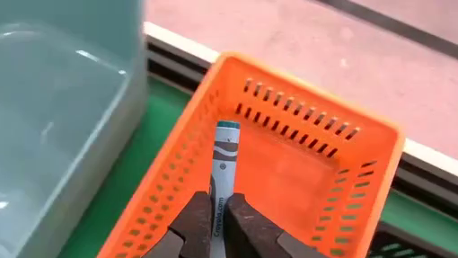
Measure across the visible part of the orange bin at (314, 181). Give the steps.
Real size: about 11.4 cm
Edge pixels: (157, 156), (366, 251)
Size in pixels = sqrt((366 - 157)^2 + (251 - 156)^2) = 230 px
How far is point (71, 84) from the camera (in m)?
0.228
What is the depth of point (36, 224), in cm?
12.6
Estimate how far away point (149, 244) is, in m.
0.190
